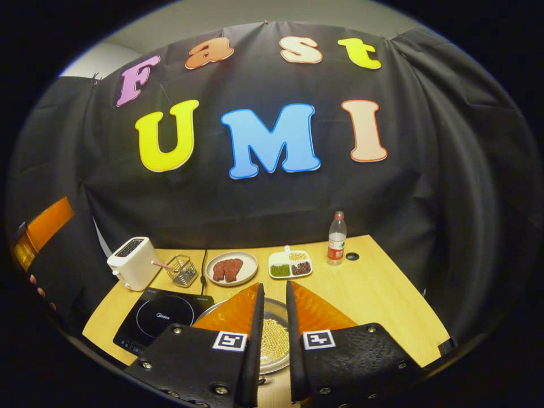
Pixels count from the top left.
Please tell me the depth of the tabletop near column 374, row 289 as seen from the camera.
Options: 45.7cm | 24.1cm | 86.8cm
45.7cm
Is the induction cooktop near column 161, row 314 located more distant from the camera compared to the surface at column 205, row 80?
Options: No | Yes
No
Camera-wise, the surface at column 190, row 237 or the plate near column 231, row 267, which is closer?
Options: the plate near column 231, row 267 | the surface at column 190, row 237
the plate near column 231, row 267
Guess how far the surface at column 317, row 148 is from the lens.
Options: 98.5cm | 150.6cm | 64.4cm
64.4cm
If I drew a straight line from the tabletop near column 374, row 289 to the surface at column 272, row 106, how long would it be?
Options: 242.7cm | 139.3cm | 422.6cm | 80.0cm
80.0cm
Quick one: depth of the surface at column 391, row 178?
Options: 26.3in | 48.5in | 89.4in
26.3in
